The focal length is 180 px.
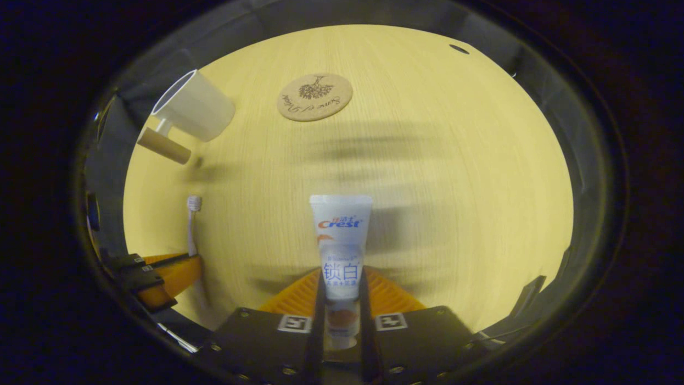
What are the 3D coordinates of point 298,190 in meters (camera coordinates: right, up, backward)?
(-0.039, 0.002, -0.153)

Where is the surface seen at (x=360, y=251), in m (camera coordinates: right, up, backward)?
(0.014, -0.049, -0.122)

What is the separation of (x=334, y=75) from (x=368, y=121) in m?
0.102

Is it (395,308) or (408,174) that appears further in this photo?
(408,174)

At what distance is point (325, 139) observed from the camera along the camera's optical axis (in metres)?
0.162

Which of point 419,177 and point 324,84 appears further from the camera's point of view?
point 324,84

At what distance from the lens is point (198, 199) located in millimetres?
157

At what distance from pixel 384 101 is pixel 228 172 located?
0.635 ft

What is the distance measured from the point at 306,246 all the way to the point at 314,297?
0.181 ft

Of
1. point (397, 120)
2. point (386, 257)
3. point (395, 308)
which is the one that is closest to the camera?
point (395, 308)

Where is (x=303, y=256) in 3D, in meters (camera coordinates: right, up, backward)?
(-0.033, -0.063, -0.141)

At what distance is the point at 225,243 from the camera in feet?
0.485

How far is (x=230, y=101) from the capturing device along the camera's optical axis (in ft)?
0.556

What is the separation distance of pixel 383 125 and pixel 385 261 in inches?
5.66

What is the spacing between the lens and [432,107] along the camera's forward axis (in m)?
0.164

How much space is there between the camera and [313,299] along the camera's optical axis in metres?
0.092

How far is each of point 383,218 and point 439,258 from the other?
6.9cm

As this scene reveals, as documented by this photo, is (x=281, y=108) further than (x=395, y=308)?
Yes

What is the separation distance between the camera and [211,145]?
0.576ft

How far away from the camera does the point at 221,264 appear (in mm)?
143

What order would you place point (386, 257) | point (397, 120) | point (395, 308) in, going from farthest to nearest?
point (397, 120) → point (386, 257) → point (395, 308)

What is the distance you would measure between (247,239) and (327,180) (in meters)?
0.101

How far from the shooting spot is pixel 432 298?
0.398 ft
